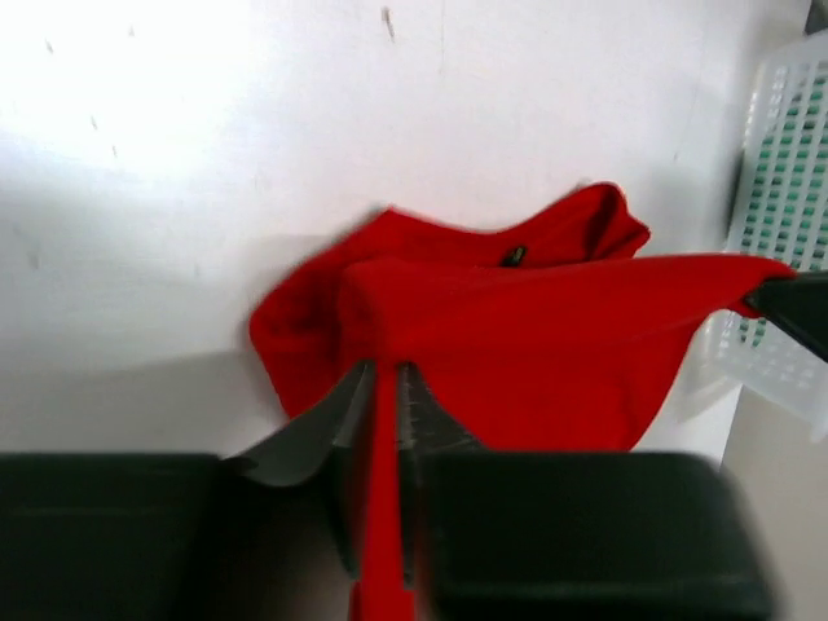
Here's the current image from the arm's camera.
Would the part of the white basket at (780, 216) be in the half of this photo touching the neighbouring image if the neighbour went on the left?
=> no
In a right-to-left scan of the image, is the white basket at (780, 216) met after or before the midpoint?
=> before
